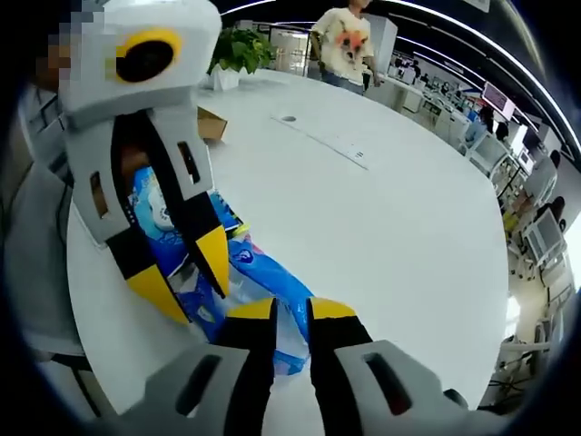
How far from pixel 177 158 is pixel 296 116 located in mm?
456

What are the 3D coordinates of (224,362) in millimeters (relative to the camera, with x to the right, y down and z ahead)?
(-23, 52, 49)

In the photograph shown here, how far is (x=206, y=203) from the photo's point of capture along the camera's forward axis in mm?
101

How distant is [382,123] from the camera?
0.530 meters

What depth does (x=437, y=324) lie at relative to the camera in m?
0.164

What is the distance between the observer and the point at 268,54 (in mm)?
593

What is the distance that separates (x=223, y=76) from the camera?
594 millimetres

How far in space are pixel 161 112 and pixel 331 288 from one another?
8.45 inches

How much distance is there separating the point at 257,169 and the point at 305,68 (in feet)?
19.159

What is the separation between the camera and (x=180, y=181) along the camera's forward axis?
0.088 meters

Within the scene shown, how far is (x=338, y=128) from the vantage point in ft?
1.468

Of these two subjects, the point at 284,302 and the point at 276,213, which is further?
the point at 276,213

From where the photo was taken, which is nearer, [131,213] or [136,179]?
[131,213]

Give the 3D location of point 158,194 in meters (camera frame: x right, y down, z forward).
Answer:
(-0.175, -0.026, 0.207)

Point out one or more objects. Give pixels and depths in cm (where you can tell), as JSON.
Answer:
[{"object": "brown cardboard box", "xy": [211, 123], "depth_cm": 29.9}, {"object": "person", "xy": [349, 41]}, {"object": "potted plant", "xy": [238, 49]}, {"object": "cable hatch", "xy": [289, 119]}, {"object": "white table", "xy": [382, 237], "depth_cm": 24.6}, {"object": "blue pack", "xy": [258, 272], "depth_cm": 13.5}]

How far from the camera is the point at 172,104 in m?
0.073

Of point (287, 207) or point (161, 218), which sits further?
point (287, 207)

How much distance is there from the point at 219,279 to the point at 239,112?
19.63 inches
